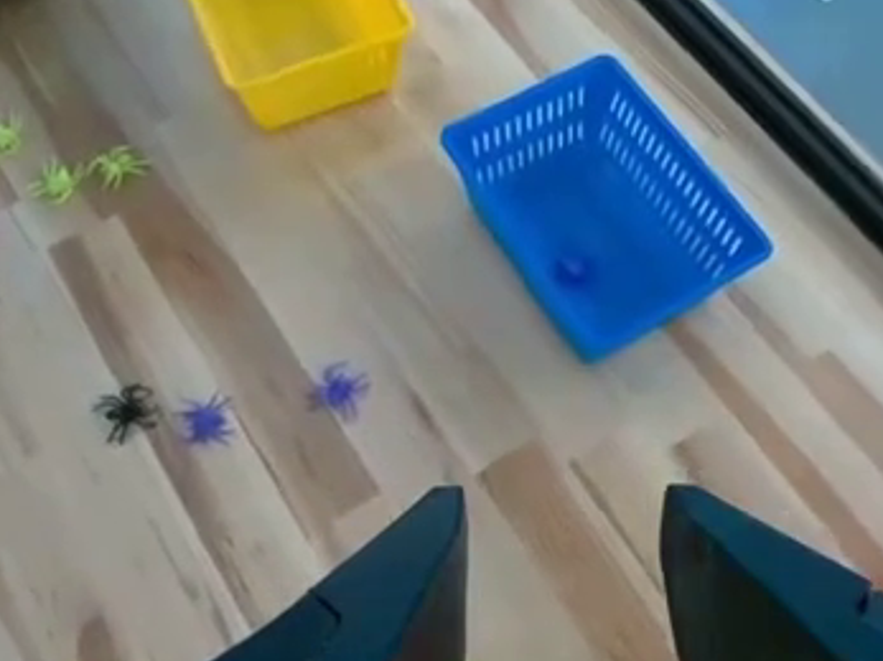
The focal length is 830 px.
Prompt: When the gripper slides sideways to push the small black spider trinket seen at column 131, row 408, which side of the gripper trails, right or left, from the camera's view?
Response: Right

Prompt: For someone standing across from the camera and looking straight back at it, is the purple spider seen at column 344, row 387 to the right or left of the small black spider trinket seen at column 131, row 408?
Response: Left

